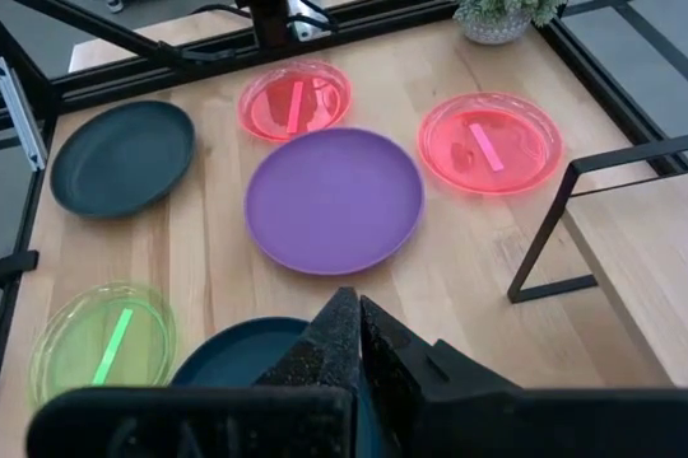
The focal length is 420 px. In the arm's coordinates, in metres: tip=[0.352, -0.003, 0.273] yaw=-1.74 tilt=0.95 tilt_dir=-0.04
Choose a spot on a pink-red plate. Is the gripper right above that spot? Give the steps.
Pink-red plate: pixel (489, 139)
Spot straight below the gripper: (383, 436)
Error right in the image ≈ 0.153 m
Error up in the image ≈ 0.312 m
Image right, in the arm's axes = (cos(yaw), sin(yaw)) = (cos(-1.74), sin(-1.74)) = (-0.168, -0.986)
Image up, in the arm's axes = (-sin(yaw), cos(yaw)) = (0.986, -0.168)
Move = error right · image right + error up · image up = 0.153 · (-0.168, -0.986) + 0.312 · (0.986, -0.168) = (0.282, -0.203) m
New position = tip + move = (0.352, -0.003) + (0.282, -0.203) = (0.634, -0.206) m
Length of the move = √(0.282² + (-0.203)²) = 0.347 m
Lined up (within 0.02 m)? 0.347 ≥ 0.02, so no
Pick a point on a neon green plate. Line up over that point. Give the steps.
Neon green plate: pixel (107, 342)
Spot straight below the gripper: (383, 436)
Error right in the image ≈ -0.273 m
Error up in the image ≈ 0.090 m
Image right, in the arm's axes = (cos(yaw), sin(yaw)) = (cos(-1.74), sin(-1.74)) = (-0.168, -0.986)
Image up, in the arm's axes = (-sin(yaw), cos(yaw)) = (0.986, -0.168)
Move = error right · image right + error up · image up = -0.273 · (-0.168, -0.986) + 0.090 · (0.986, -0.168) = (0.135, 0.254) m
New position = tip + move = (0.352, -0.003) + (0.135, 0.254) = (0.487, 0.251) m
Length of the move = √(0.135² + 0.254²) = 0.288 m
Lined up before the move (within 0.02 m)? 0.288 ≥ 0.02, so no
